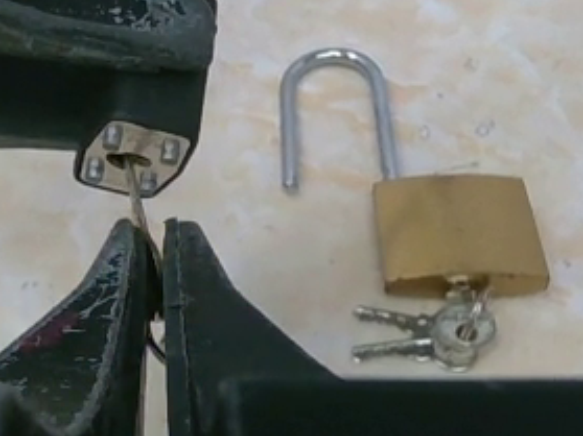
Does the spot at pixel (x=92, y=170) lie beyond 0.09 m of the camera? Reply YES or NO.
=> YES.
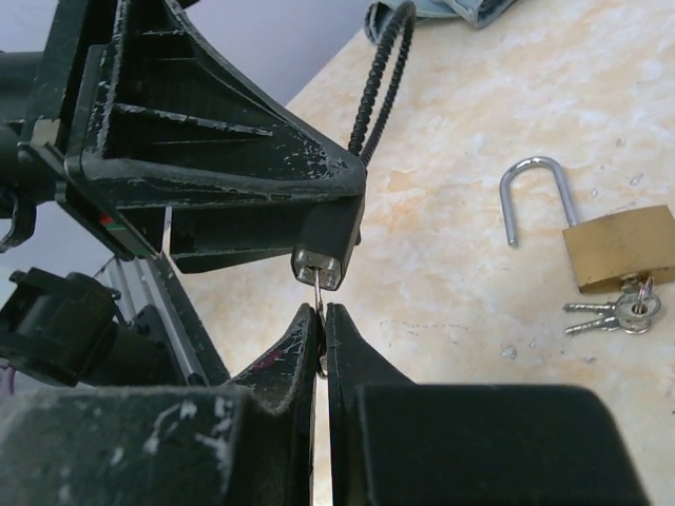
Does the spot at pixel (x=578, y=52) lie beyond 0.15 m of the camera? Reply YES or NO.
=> YES.
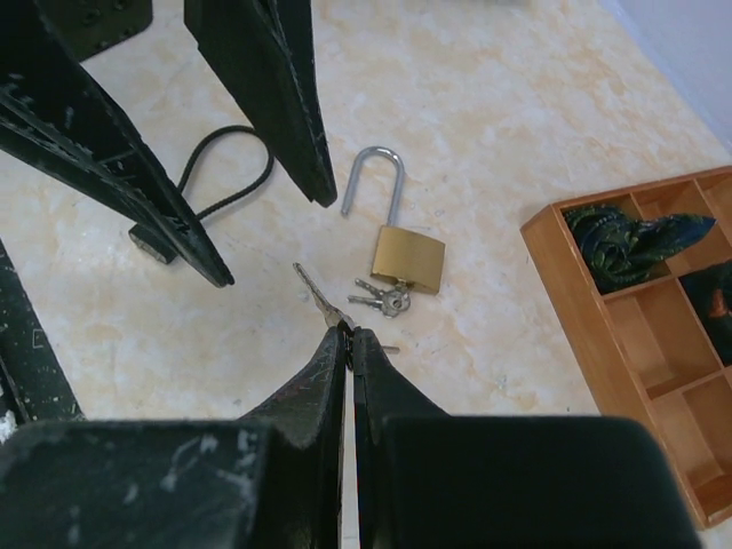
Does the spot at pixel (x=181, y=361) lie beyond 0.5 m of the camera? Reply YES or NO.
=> NO.
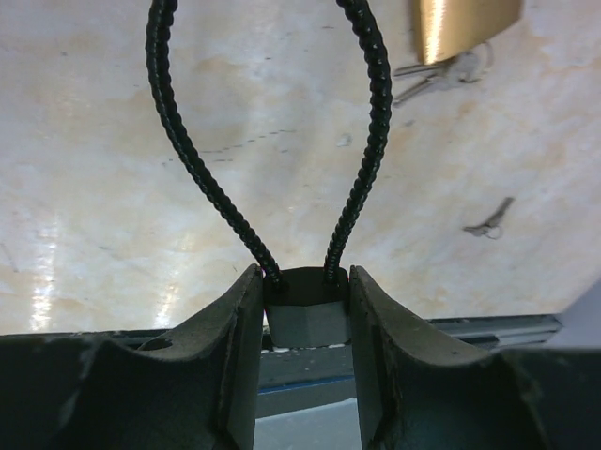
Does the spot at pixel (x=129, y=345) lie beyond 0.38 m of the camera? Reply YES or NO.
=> NO.
